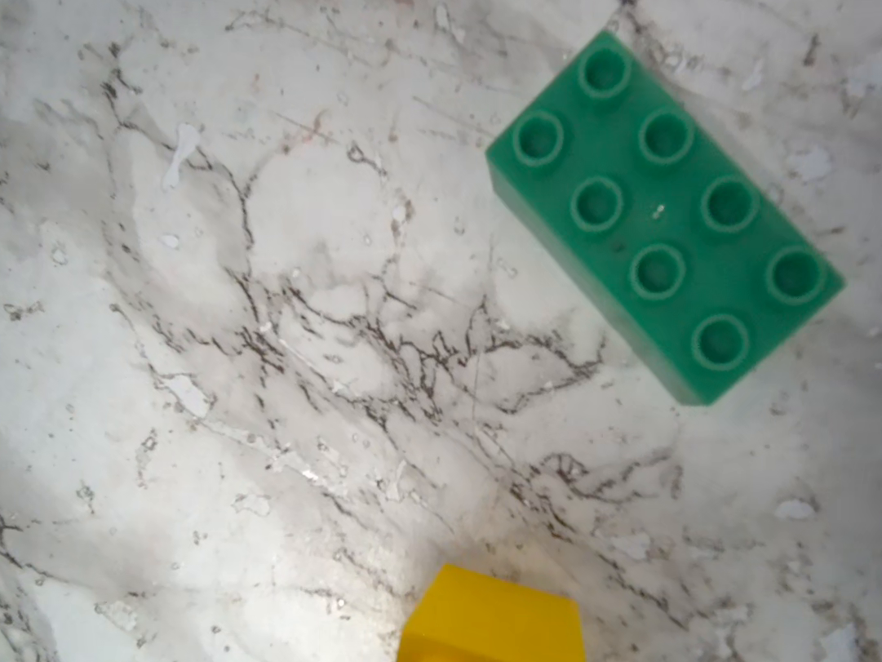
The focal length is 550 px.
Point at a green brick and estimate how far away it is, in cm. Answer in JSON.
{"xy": [667, 236], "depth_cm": 10.3}
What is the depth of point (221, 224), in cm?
14.0
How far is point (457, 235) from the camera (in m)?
0.129
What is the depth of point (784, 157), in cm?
11.7
